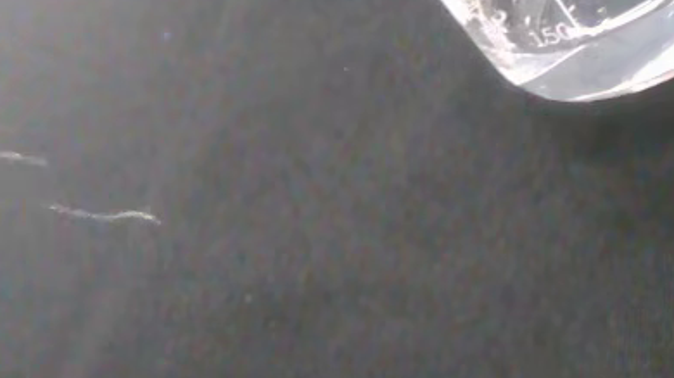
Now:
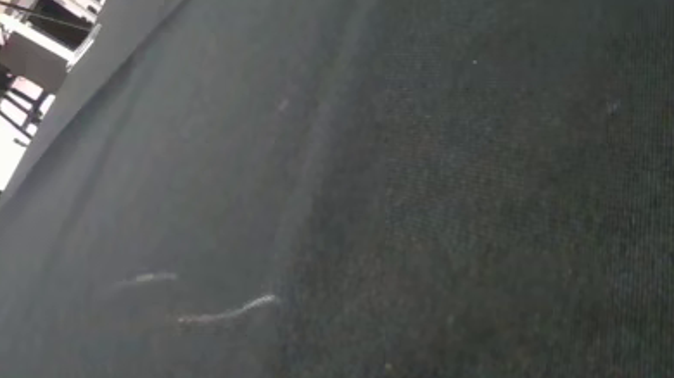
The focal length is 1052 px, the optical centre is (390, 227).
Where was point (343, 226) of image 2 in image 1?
[218, 172]
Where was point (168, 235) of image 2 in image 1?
[38, 121]
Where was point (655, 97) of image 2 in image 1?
[471, 155]
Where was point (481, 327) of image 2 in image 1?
[325, 288]
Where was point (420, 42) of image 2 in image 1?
[301, 29]
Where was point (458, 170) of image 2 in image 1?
[321, 158]
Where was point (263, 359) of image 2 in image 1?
[138, 266]
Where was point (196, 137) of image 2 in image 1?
[69, 30]
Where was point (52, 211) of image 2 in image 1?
out of view
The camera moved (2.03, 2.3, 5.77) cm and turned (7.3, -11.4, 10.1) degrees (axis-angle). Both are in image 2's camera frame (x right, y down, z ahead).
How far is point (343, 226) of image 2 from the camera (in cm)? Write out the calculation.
In image 1: (218, 172)
Lens distortion: small
Corrected for the turn = (218, 172) rotated by (-7.3, 11.4, -10.1) degrees = (433, 318)
Shift in y = 318 - 226 = 92 px
Pixels from centre = 318 - 227 = 91 px
Depth = (focal length * move down - pixels from centre * move ahead) / shift = (1052 * 2.3 - 91 * 5.77) / 92 = (2419.6 - 525.07) / 92 = 1894.53 / 92 = 20.6 cm
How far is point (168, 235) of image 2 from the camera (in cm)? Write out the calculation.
In image 1: (38, 121)
Lens distortion: small
Corrected for the turn = (38, 121) rotated by (-7.3, 11.4, -10.1) degrees = (258, 299)
Shift in x = 258 - 168 = 90 px
Pixels from centre = 258 - 390 = -132 px
Depth = (focal length * move right - pixels from centre * move ahead) / shift = (1052 * 2.03 - (-132) * 5.77) / 90 = (2135.56 - (-761.64)) / 90 = 2897.2 / 90 = 32.2 cm
